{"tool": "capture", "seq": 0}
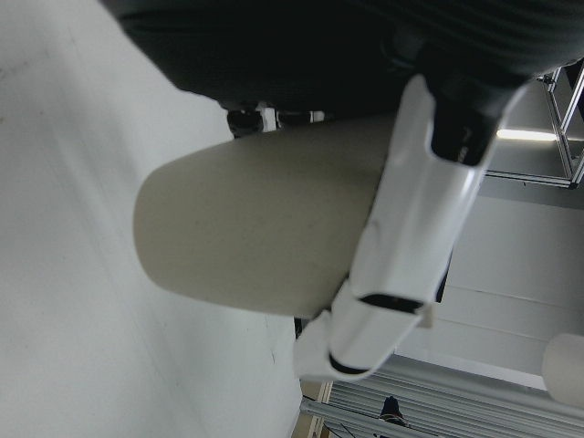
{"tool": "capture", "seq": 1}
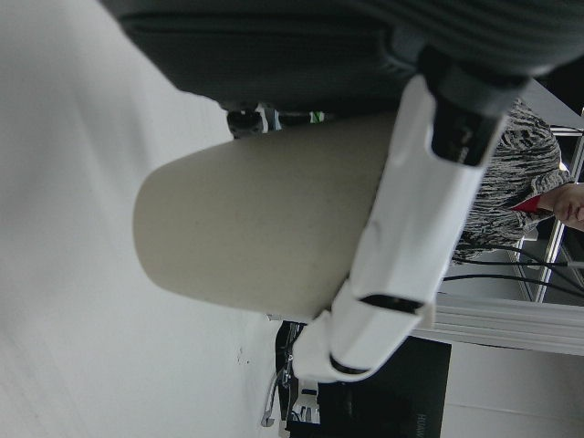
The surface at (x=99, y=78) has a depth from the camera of 10.6 in.
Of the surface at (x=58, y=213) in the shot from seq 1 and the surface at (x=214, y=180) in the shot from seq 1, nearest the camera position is the surface at (x=214, y=180) in the shot from seq 1.
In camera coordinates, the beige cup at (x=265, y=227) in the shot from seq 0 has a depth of 4.6 in.
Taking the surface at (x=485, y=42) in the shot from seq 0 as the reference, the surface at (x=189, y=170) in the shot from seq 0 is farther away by 3.0 in.
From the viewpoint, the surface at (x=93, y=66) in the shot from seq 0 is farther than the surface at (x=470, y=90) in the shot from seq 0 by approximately 9.2 in.
